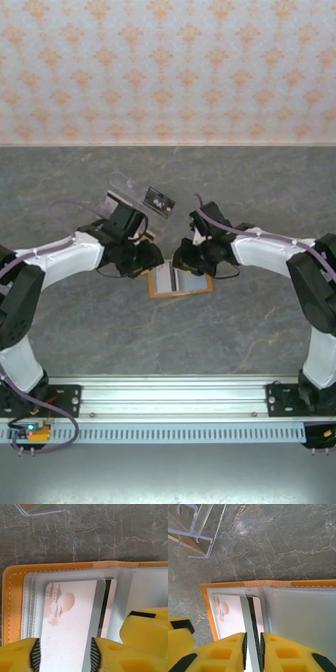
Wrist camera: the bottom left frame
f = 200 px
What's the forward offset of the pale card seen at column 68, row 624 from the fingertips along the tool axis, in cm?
~2.9 centimetres.

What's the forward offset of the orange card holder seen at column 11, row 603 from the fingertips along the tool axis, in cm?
~1.9 centimetres.

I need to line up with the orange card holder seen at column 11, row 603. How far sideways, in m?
Left: 0.029 metres.

